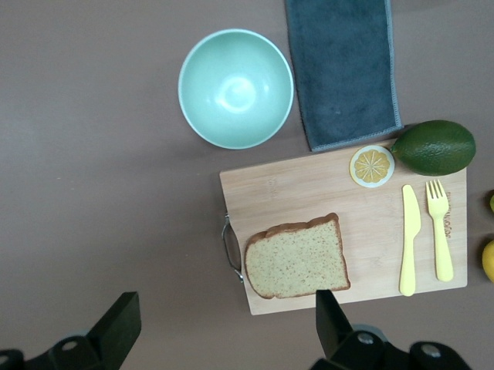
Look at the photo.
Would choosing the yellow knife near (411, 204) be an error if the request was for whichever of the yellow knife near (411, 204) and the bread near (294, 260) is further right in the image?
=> No.
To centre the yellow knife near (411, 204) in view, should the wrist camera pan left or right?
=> Right.
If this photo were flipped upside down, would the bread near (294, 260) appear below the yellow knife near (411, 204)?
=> No.
